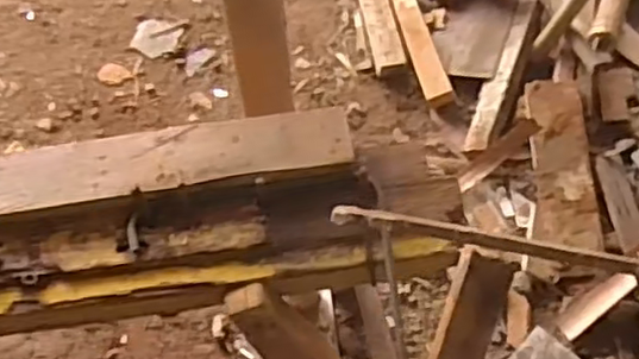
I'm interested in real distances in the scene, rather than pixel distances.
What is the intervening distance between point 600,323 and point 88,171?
1037mm

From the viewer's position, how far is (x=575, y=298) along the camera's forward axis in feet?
4.722

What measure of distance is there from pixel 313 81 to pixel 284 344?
1.078 m

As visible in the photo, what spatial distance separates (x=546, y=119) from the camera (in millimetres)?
1555

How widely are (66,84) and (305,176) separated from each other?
4.035ft

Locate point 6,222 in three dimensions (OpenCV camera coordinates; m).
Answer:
(-0.264, 0.037, 0.687)

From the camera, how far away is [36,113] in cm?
173.6

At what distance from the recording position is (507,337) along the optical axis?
1.417 meters

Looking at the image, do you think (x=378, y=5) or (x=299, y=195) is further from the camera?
(x=378, y=5)

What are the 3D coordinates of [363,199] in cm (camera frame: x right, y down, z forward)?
(3.7, 1.7, 68.5)

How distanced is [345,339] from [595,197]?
532 millimetres

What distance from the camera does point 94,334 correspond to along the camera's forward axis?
1454mm

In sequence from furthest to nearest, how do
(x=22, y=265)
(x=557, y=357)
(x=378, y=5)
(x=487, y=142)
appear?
(x=378, y=5)
(x=487, y=142)
(x=557, y=357)
(x=22, y=265)

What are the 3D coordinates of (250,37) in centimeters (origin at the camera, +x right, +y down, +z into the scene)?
(-6.5, -13.5, 77.1)

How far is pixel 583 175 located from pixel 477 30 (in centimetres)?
40.7

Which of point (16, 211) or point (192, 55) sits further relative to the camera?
point (192, 55)

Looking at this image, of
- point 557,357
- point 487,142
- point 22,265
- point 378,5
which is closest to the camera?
point 22,265

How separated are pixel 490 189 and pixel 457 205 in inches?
34.97

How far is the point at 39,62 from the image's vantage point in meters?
1.807

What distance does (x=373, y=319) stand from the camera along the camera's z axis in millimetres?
1147

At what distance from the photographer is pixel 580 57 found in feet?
5.251

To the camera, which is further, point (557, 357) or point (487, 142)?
point (487, 142)

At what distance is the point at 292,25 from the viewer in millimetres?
1783
